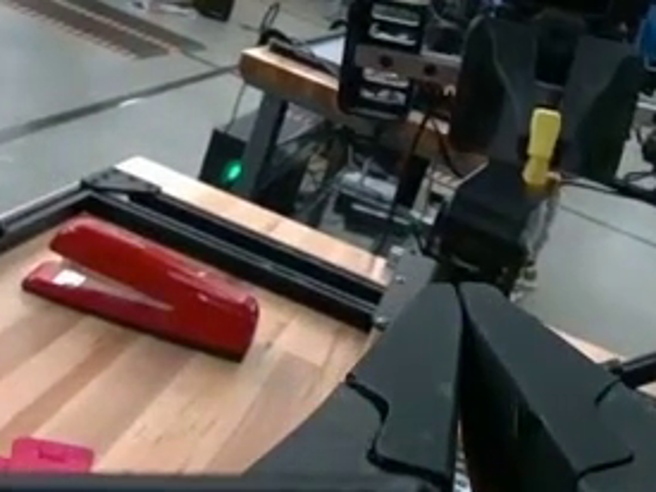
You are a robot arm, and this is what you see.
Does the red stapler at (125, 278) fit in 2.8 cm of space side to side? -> No
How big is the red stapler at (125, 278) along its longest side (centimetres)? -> 16.4 cm
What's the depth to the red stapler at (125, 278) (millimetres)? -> 600 mm
